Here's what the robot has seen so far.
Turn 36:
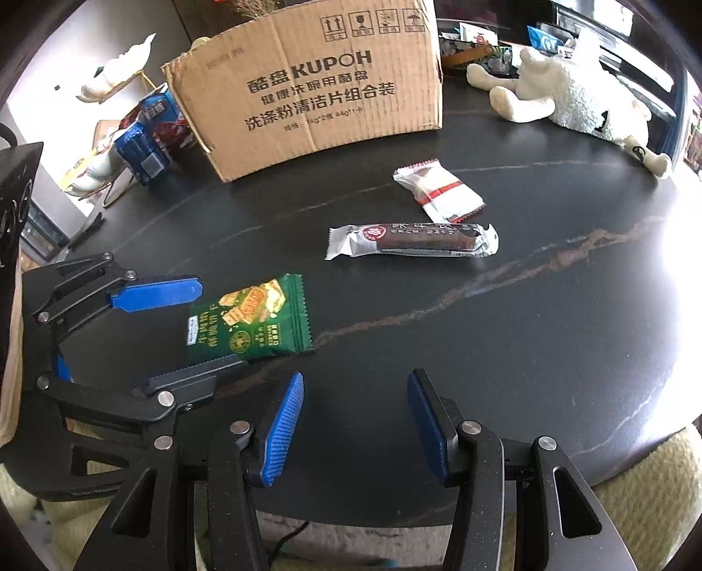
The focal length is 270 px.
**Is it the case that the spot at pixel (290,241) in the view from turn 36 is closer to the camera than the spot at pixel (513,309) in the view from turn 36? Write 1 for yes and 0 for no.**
0

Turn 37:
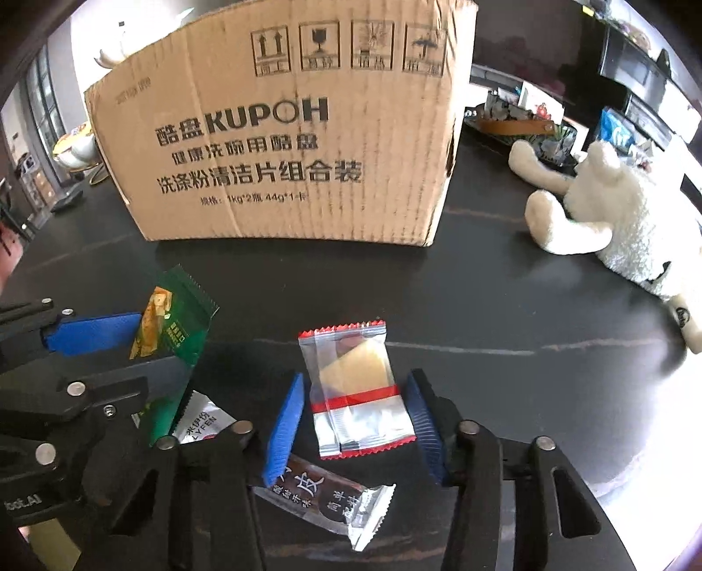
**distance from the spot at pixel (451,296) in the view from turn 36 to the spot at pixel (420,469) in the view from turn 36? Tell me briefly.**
approx 9.6 centimeters

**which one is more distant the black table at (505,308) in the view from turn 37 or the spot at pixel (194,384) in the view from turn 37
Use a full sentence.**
The black table at (505,308) in the view from turn 37 is more distant.

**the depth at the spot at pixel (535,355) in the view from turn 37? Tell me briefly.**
I'd estimate 13.2 centimeters.

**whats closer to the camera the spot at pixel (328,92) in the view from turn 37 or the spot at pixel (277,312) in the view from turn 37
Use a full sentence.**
Pretty sure it's the spot at pixel (328,92) in the view from turn 37.

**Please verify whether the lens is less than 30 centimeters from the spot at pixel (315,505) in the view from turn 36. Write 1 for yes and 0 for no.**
1

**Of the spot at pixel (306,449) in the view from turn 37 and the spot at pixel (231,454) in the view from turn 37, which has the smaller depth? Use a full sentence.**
The spot at pixel (231,454) in the view from turn 37 sits closer.

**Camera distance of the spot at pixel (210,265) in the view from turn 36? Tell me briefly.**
About 19.7 centimeters from the camera.

